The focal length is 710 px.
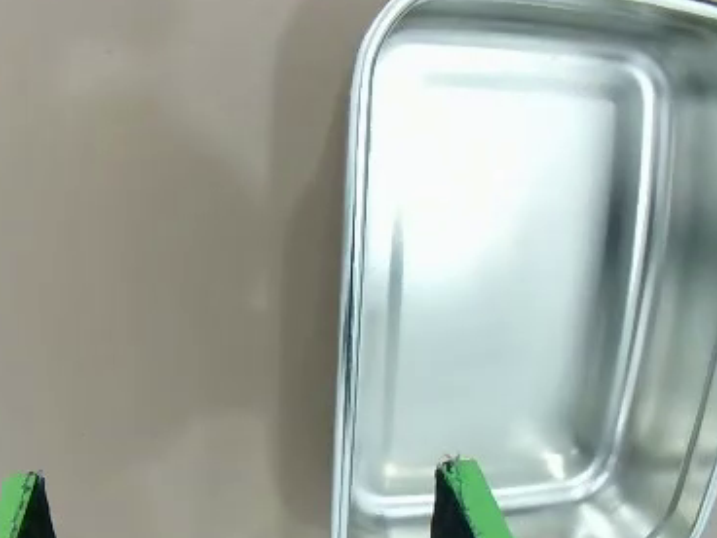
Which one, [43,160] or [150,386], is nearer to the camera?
[43,160]

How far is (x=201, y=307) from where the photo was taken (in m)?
0.21

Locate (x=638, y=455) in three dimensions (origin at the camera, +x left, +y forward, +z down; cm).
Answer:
(-10.7, 24.8, 6.8)

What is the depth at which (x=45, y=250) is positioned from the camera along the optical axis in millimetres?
202

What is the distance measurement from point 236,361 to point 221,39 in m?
0.10

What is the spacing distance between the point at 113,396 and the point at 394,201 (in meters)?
0.11

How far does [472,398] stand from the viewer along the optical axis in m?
0.24

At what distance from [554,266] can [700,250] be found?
5.1cm

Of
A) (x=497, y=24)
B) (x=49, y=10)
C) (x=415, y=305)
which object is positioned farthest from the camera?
(x=415, y=305)

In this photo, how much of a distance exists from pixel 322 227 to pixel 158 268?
0.170 ft

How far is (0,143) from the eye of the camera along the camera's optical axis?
7.51 inches

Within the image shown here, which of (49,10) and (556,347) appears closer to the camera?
(49,10)

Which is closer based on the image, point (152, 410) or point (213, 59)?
point (213, 59)

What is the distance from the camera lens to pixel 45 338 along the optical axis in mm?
208

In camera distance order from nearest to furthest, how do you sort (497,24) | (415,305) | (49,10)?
(49,10)
(497,24)
(415,305)

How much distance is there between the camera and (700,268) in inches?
8.59

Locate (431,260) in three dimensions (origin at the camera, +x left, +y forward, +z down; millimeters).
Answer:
(-23, 225, -3)

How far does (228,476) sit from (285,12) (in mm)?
153

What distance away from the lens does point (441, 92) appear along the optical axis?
0.694 ft

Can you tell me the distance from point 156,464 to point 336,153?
0.392 feet

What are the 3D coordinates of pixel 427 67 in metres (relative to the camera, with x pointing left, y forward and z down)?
(-0.022, 0.209, -0.061)

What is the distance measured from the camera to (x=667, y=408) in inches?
9.30

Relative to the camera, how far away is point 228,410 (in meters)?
0.23
